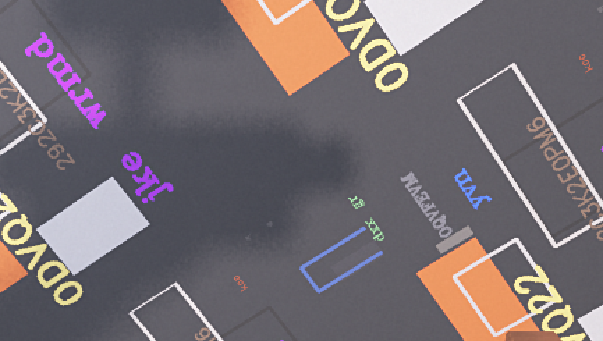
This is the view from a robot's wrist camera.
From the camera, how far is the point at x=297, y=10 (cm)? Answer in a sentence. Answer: I'd say 33.9cm.
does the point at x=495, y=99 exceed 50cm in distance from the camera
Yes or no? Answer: no
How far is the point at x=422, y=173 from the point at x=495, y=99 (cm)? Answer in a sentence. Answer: I'd say 4.5cm.
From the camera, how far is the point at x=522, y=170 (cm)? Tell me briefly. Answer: 36.6cm, roughly.
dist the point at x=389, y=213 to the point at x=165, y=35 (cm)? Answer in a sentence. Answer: That's roughly 13.0cm.
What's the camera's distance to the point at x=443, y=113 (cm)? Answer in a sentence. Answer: Its depth is about 35.6cm.
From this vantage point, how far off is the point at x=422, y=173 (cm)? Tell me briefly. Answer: Approximately 36.5cm.
